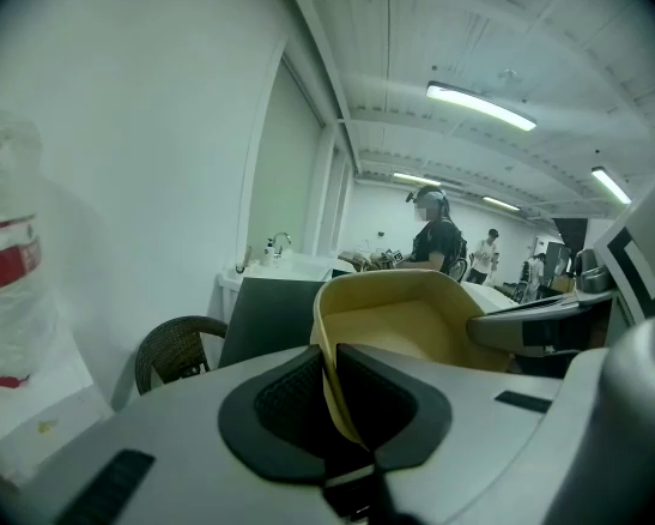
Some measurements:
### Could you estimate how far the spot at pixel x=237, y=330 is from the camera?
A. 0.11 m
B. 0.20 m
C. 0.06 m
B.

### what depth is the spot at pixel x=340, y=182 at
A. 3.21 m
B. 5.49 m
A.

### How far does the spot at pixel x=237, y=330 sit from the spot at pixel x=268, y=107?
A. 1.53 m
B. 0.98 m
A.

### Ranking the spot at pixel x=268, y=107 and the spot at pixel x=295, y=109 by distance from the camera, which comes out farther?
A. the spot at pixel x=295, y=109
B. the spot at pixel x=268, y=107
A.

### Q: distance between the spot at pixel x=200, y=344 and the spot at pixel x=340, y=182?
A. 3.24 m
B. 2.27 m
A.

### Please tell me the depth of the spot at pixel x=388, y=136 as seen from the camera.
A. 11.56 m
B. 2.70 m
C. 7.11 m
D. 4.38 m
B.

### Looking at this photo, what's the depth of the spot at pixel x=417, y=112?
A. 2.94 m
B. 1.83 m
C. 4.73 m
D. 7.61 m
B.

